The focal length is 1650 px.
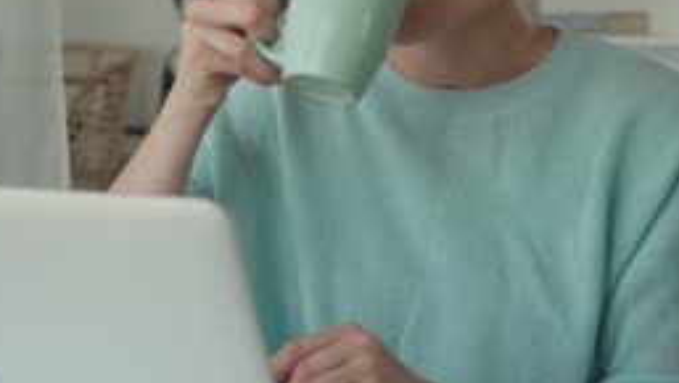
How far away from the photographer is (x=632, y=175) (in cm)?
142

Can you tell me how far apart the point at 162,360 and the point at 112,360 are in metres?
0.03

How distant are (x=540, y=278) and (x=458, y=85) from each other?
7.7 inches

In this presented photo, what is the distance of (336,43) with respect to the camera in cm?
114

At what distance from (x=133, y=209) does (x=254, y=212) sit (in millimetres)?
848

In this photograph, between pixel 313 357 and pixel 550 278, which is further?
pixel 550 278

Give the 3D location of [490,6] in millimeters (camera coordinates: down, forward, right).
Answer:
(-162, 1450, 131)

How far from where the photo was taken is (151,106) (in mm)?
5035

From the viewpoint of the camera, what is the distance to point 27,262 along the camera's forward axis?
728mm

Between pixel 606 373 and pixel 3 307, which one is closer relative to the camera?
pixel 3 307

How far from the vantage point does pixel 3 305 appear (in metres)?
0.75

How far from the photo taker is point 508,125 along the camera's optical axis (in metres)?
1.46

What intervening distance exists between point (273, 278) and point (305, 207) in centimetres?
8

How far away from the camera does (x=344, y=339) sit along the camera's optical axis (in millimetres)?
1080

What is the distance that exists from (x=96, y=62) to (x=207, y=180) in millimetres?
3545

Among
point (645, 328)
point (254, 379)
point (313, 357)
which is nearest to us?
point (254, 379)

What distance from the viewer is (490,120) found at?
146 centimetres

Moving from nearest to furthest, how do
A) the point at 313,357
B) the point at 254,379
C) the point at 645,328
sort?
1. the point at 254,379
2. the point at 313,357
3. the point at 645,328

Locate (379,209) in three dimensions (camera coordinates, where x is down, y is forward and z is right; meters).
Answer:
(0.02, 1.47, 0.03)

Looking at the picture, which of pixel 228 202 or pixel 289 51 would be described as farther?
pixel 228 202

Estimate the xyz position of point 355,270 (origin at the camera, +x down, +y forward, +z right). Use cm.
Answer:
(7, 146, 1)

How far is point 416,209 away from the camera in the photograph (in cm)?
145

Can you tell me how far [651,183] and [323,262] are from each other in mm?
293
